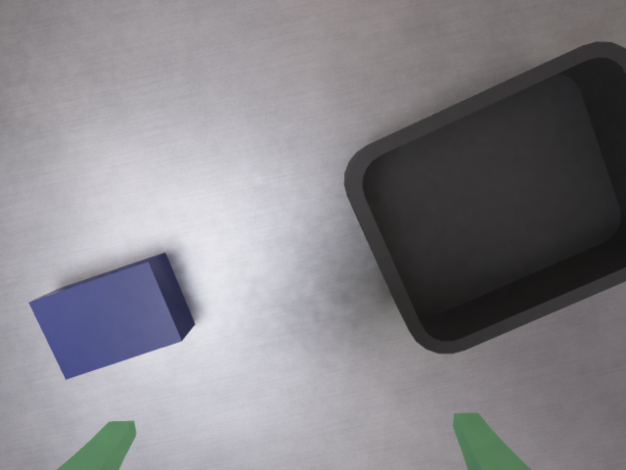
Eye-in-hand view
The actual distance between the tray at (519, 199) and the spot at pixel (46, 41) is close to 187 mm.
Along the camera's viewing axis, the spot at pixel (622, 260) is 144 mm out.
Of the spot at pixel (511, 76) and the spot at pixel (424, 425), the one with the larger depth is the spot at pixel (424, 425).
